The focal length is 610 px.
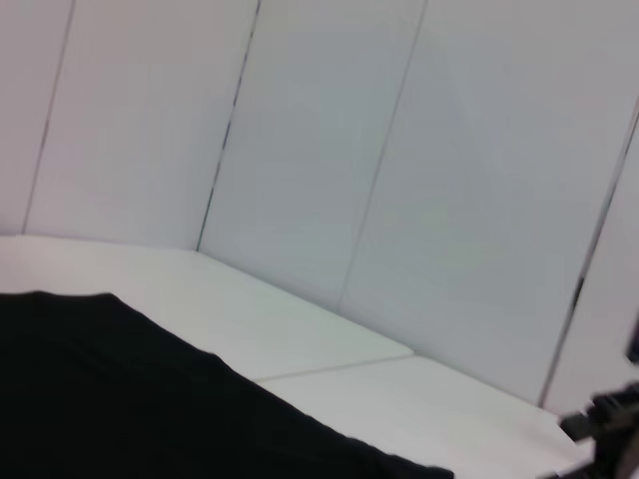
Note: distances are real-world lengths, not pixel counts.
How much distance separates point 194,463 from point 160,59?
0.841 meters

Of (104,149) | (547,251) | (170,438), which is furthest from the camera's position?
(104,149)

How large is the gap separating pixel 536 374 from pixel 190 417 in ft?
1.927

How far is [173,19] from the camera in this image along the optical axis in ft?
3.649

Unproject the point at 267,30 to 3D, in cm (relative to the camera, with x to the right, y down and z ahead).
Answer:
(-9.2, -43.0, 123.2)

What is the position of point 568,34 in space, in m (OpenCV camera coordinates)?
(0.386, -0.317, 0.928)

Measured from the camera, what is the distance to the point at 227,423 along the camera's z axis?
1.800 feet

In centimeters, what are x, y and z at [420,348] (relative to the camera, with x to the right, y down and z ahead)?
(18.1, 17.7, 102.1)

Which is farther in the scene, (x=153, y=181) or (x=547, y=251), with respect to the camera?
(x=153, y=181)

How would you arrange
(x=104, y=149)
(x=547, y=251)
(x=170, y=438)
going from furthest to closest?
(x=104, y=149) → (x=547, y=251) → (x=170, y=438)

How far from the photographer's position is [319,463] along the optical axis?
52.4 centimetres

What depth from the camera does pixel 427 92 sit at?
1045 mm

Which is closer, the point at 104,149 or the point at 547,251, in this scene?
the point at 547,251

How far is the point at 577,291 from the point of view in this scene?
0.897m

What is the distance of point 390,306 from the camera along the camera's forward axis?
1.060 meters

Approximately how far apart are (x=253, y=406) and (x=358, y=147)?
62.8 centimetres

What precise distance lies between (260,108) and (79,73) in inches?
13.96

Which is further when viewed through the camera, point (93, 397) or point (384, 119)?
point (384, 119)

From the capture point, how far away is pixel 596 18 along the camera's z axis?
0.907m

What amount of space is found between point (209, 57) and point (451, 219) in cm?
57.0

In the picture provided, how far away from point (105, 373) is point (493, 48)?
77.3 centimetres

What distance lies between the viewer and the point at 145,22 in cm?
107.4

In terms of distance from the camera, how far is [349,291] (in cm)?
110.6
